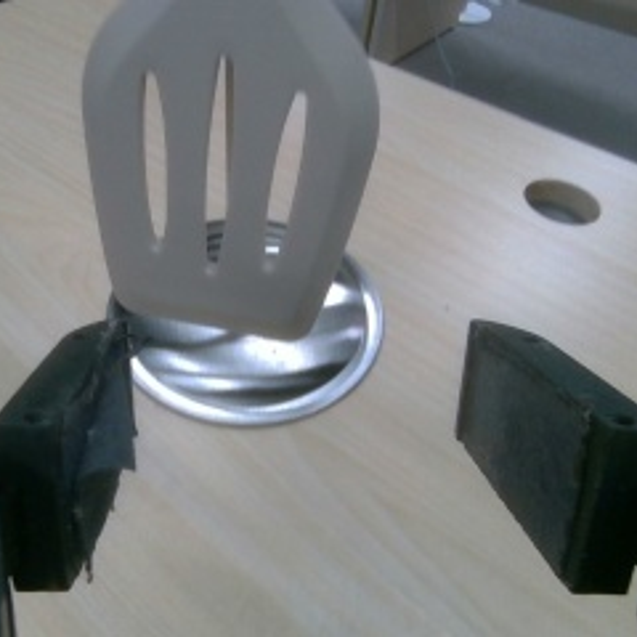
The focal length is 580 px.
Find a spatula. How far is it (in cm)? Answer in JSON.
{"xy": [285, 46], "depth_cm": 13.3}
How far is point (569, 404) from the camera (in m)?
0.07
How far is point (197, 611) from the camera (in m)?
0.22
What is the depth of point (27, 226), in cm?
35.4
